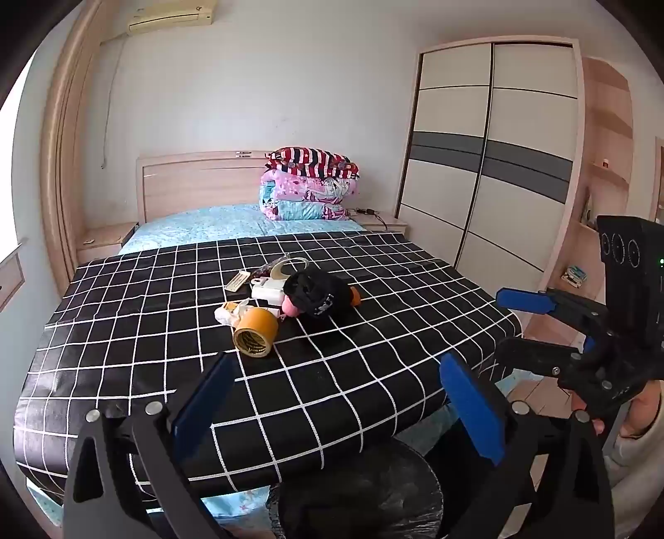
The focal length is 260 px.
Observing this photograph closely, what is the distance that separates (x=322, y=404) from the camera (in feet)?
0.82

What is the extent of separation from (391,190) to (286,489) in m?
2.64

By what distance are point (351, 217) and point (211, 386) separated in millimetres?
2175

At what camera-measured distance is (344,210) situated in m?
1.91

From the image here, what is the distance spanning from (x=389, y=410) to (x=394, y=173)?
2.55 meters

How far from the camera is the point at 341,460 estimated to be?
234 mm

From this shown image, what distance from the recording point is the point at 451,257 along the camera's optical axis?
6.779ft

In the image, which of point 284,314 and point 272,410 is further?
point 284,314

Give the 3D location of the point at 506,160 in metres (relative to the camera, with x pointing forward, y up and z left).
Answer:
(1.409, 0.903, -1.237)

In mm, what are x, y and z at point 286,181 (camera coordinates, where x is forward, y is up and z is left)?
(1588, 681, 346)

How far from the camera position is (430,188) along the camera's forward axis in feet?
7.04

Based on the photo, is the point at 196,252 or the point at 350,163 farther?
the point at 350,163

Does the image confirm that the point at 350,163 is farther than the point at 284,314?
Yes

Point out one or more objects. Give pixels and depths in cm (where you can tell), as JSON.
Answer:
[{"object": "clear tape dispenser", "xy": [286, 265]}, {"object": "black checked sheet", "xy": [365, 373], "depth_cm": 29.6}, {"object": "yellow tape roll", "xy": [254, 331], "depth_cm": 27.1}, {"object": "white box", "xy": [268, 292], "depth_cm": 38.4}, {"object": "sliding wardrobe", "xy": [490, 166], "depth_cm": 154.9}, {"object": "black-lined bin", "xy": [357, 489], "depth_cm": 32.7}]

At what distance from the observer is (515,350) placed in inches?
4.62

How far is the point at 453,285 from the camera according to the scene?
1.745ft

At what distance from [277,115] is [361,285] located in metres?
1.90

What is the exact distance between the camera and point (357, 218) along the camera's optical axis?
2.17 meters
